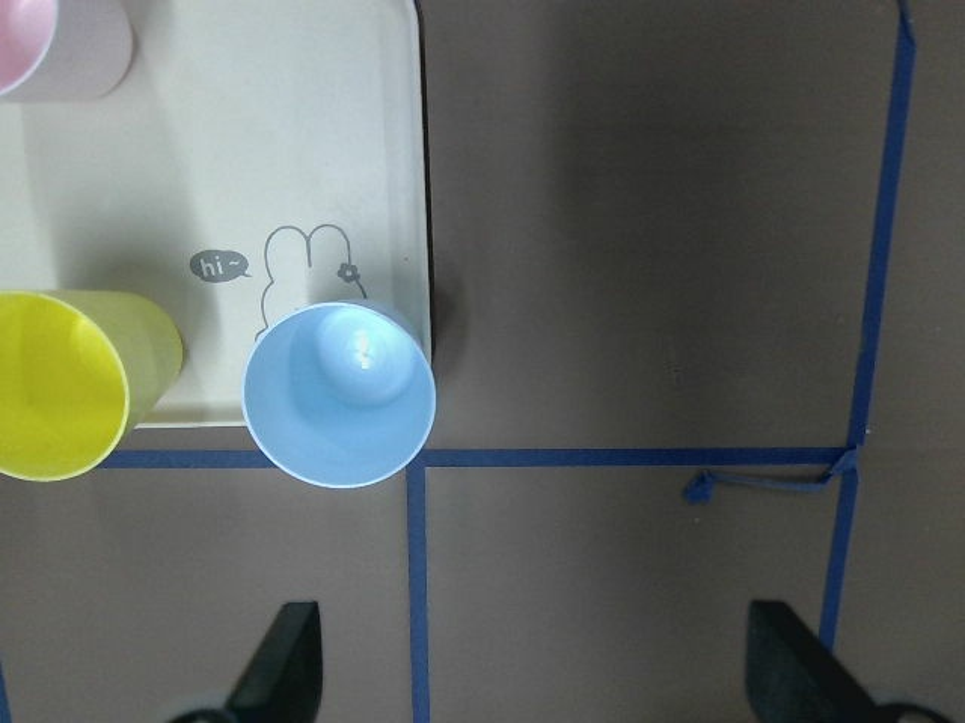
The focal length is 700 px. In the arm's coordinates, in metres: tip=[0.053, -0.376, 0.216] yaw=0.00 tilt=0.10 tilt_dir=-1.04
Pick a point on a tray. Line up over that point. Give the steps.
Tray: pixel (243, 187)
Where the gripper would land: (493, 396)
Gap right in the image ≈ -0.117 m
Gap up in the image ≈ 0.108 m
Image right, in the arm's axes = (cos(yaw), sin(yaw)) = (cos(0.00), sin(0.00)) = (1.000, 0.000)
Image up, in the arm's axes = (-sin(yaw), cos(yaw)) = (0.000, 1.000)
Move = gap right · image right + gap up · image up = -0.117 · (1.000, 0.000) + 0.108 · (0.000, 1.000) = (-0.117, 0.108) m
New position = tip + move = (0.053, -0.376) + (-0.117, 0.108) = (-0.064, -0.268) m
Length of the move = √((-0.117)² + 0.108²) = 0.159 m
Lined up to begin with (within 0.02 m)? 0.159 ≥ 0.02, so no
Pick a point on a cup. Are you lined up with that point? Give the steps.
Cup: pixel (88, 357)
Where the gripper would land: (493, 396)
Gap right in the image ≈ -0.192 m
Gap up in the image ≈ 0.031 m
Image right, in the arm's axes = (cos(yaw), sin(yaw)) = (cos(0.00), sin(0.00)) = (1.000, 0.000)
Image up, in the arm's axes = (-sin(yaw), cos(yaw)) = (0.000, 1.000)
Move = gap right · image right + gap up · image up = -0.192 · (1.000, 0.000) + 0.031 · (0.000, 1.000) = (-0.192, 0.031) m
New position = tip + move = (0.053, -0.376) + (-0.192, 0.031) = (-0.139, -0.345) m
Length of the move = √((-0.192)² + 0.031²) = 0.194 m
Lined up (within 0.02 m)? 0.194 ≥ 0.02, so no
